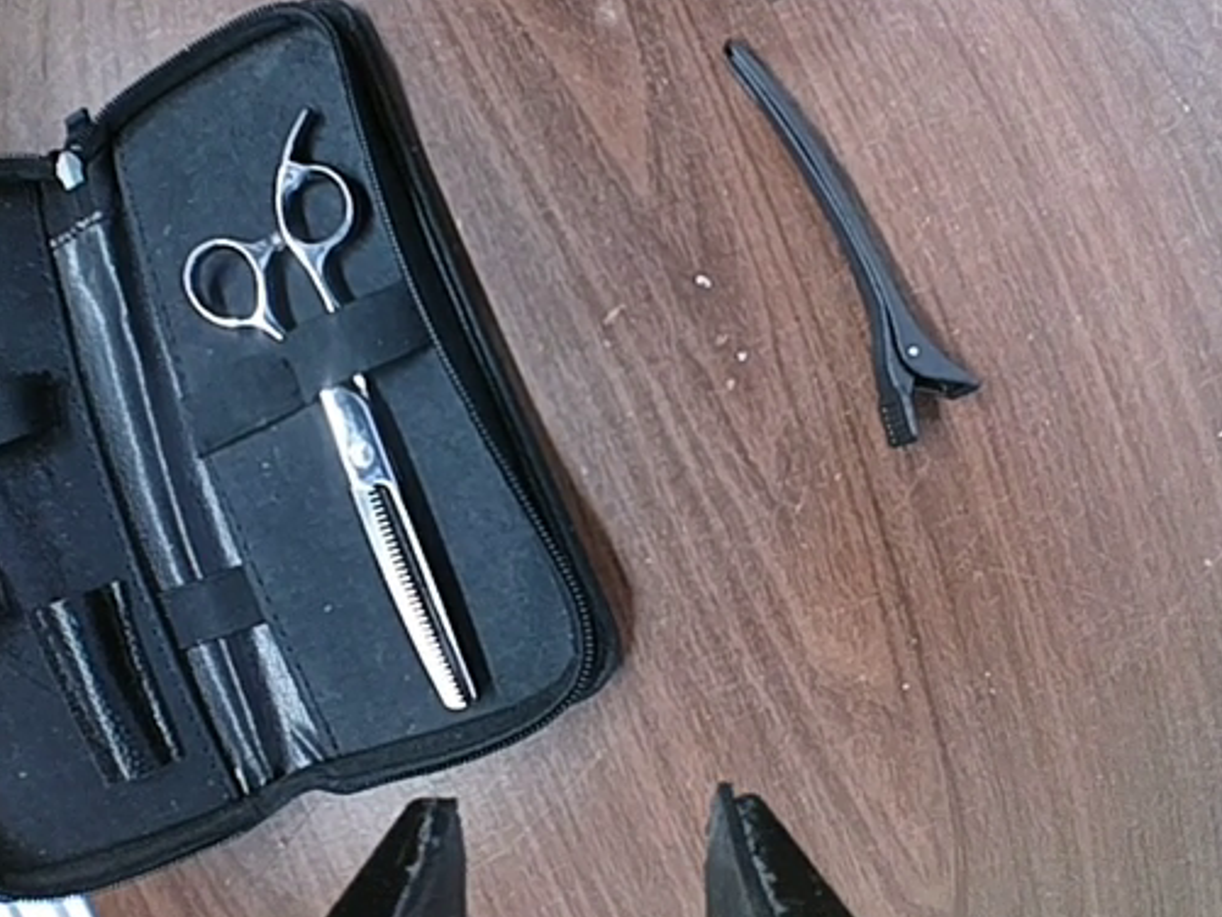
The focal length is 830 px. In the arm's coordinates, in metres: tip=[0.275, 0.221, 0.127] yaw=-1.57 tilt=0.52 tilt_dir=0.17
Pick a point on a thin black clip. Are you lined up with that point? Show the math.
Thin black clip: at (908, 362)
Going straight down, the gripper lands at: (626, 648)
Gap right in the image ~ 0.070 m
Gap up in the image ~ 0.070 m
Image right, in the arm's axes = (cos(yaw), sin(yaw)) = (cos(-1.57), sin(-1.57)) = (0.001, -1.000)
Image up, in the arm's axes = (-sin(yaw), cos(yaw)) = (1.000, 0.001)
Move = gap right * image right + gap up * image up = 0.070 * (0.001, -1.000) + 0.070 * (1.000, 0.001) = (0.070, -0.070) m
Goal = tip + move = (0.275, 0.221) + (0.070, -0.070) = (0.345, 0.151) m
Length of the move = sqrt(0.070**2 + (-0.070)**2) = 0.099 m
Lined up (within 0.02 m)? 0.099 >= 0.02, so no
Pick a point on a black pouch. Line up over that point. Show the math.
Black pouch: at (128, 635)
Going straight down, the gripper lands at: (626, 648)
Gap right in the image ~ -0.138 m
Gap up in the image ~ 0.000 m
Image right, in the arm's axes = (cos(yaw), sin(yaw)) = (cos(-1.57), sin(-1.57)) = (0.001, -1.000)
Image up, in the arm's axes = (-sin(yaw), cos(yaw)) = (1.000, 0.001)
Move = gap right * image right + gap up * image up = -0.138 * (0.001, -1.000) + 0.000 * (1.000, 0.001) = (0.000, 0.138) m
Goal = tip + move = (0.275, 0.221) + (0.000, 0.138) = (0.275, 0.359) m
Length of the move = sqrt(0.000**2 + 0.138**2) = 0.138 m
Lined up to begin with (within 0.02 m)? 0.138 >= 0.02, so no
